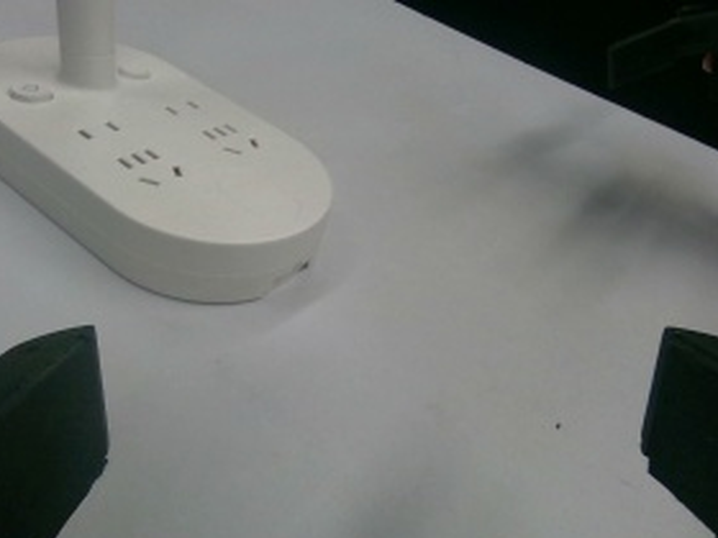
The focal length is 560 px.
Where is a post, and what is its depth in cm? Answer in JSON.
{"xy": [88, 39], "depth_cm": 22.6}
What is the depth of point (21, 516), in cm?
6.7
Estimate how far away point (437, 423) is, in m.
0.20
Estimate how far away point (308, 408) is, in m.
0.19
